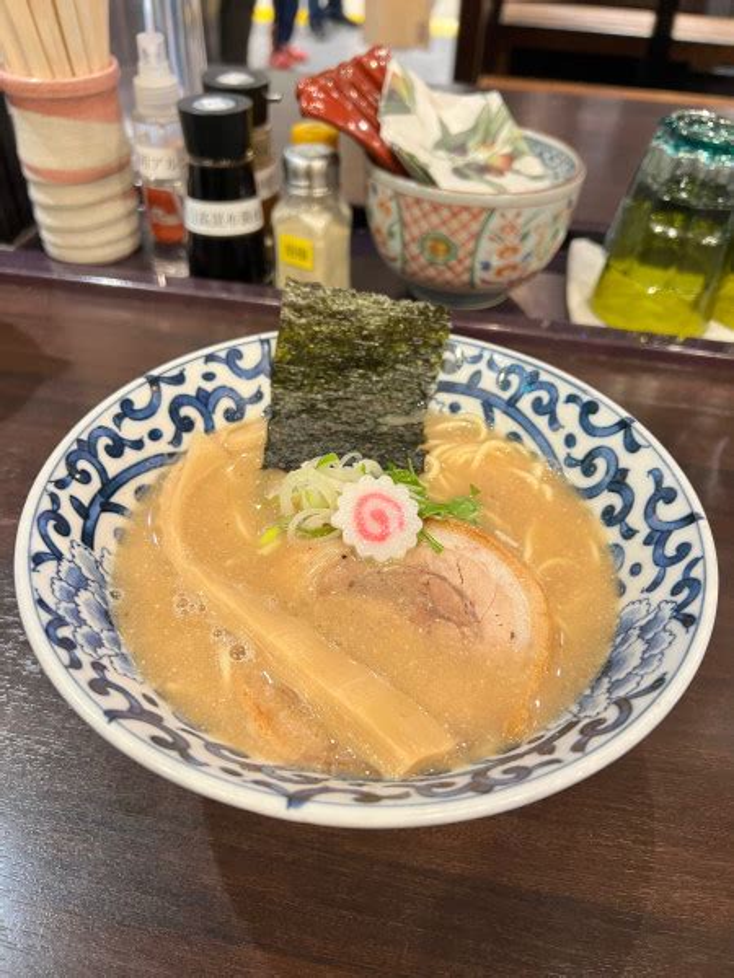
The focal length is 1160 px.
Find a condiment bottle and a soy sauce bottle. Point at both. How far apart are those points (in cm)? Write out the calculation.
Condiment bottle: pixel (159, 152), depth ≈ 70.5 cm
Soy sauce bottle: pixel (222, 189), depth ≈ 66.5 cm
Offset across the image ≈ 5.5 cm
Depth offset = 70.5 − 66.5 = 4.0 cm
Straight-line distance = √(offset across the image² + depth offset²) = √(5.5² + 4.0²) = 6.8 cm
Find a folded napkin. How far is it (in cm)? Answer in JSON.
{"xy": [455, 137], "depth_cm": 70.0}
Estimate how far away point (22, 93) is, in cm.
66.0
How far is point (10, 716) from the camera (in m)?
0.489
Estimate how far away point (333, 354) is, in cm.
56.5
